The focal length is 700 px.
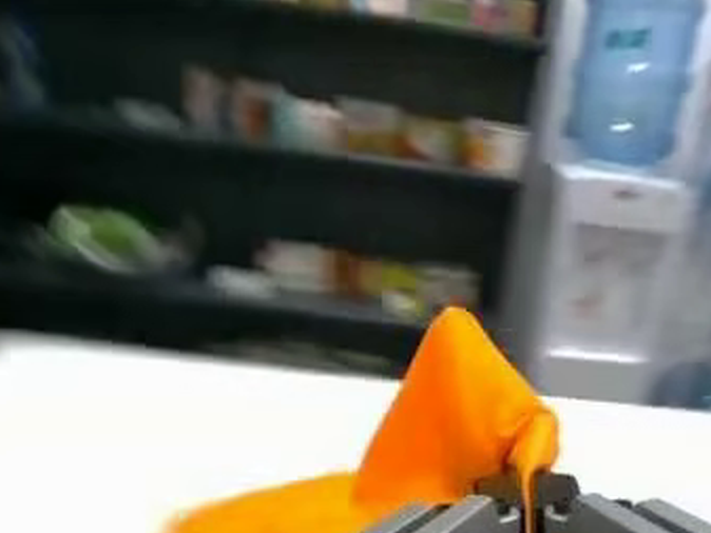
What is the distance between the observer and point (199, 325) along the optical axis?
77.57 inches

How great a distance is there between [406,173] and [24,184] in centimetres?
99.0

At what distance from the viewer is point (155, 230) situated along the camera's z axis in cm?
198.1

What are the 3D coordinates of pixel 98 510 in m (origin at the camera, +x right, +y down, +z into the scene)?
(-0.154, 0.150, 0.448)

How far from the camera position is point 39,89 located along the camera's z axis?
1775 mm

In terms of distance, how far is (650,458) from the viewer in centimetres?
52.9

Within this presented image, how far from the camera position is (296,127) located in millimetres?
1810

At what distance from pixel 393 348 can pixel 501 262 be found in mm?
380

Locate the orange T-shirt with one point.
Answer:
[442, 430]

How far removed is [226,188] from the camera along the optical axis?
6.376ft

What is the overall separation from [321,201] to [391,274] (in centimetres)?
27.4

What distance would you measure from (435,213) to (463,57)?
0.407m

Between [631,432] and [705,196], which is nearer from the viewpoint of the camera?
[631,432]

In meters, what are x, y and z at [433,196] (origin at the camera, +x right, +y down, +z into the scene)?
(0.215, -0.186, 1.881)

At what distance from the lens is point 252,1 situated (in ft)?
5.237

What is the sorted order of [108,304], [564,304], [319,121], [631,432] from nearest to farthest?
[631,432], [564,304], [319,121], [108,304]

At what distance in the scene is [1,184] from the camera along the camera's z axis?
2.012m
